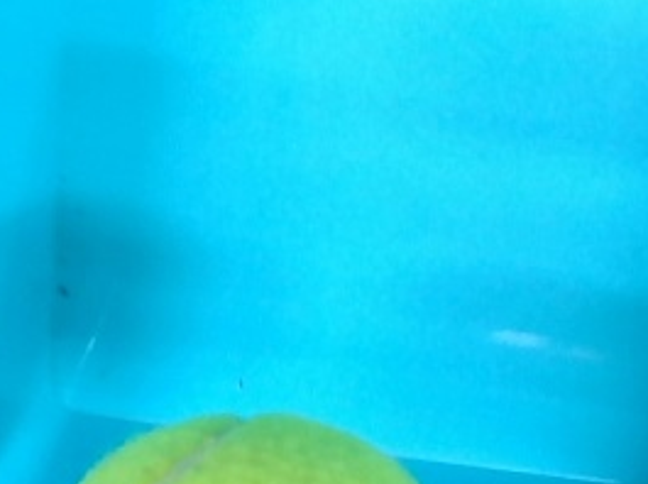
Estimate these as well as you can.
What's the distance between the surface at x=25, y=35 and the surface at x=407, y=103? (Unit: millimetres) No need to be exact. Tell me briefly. Around 97 mm, point to point.
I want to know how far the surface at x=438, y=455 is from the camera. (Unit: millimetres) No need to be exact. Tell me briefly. Close to 300 mm.
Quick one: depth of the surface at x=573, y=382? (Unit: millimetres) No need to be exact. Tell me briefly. Maybe 287 mm.
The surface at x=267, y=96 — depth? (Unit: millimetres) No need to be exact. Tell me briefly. 249 mm.
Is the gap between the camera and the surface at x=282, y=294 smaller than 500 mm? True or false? True.
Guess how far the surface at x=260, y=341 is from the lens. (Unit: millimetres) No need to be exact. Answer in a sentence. Its depth is about 282 mm.
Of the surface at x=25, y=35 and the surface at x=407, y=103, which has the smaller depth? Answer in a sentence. The surface at x=25, y=35 is nearer.
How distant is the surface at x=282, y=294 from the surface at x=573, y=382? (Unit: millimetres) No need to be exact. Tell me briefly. Roughly 93 mm in a straight line.
